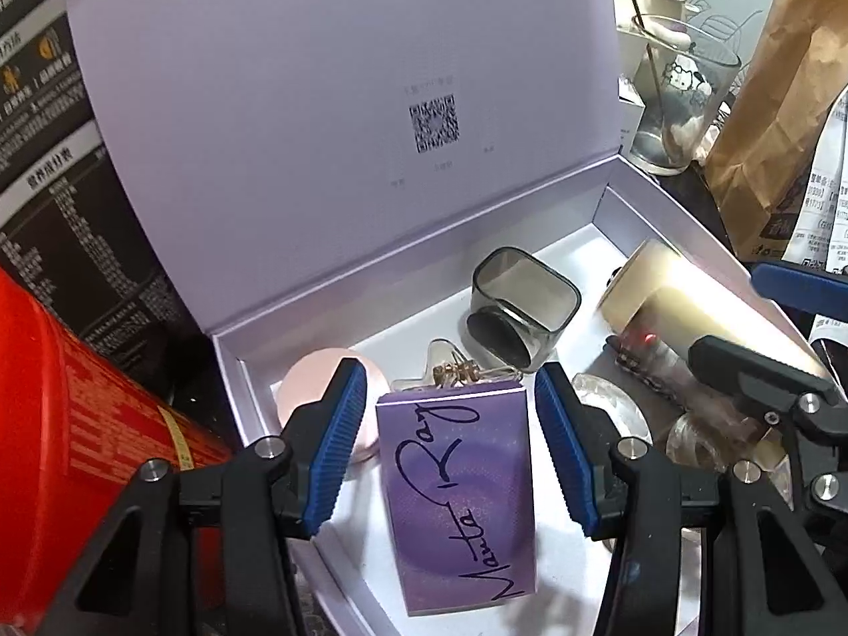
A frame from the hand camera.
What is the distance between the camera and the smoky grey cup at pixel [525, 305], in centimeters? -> The smoky grey cup at pixel [525, 305] sits about 16.3 centimeters away.
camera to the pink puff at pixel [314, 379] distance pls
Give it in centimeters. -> It's 16.2 centimeters away.
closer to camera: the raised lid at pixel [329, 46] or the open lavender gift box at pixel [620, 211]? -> The raised lid sits closer.
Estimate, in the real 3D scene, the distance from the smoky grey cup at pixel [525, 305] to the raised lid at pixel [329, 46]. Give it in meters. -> Straight line: 0.122 meters.
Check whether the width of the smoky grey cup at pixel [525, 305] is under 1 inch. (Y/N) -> N
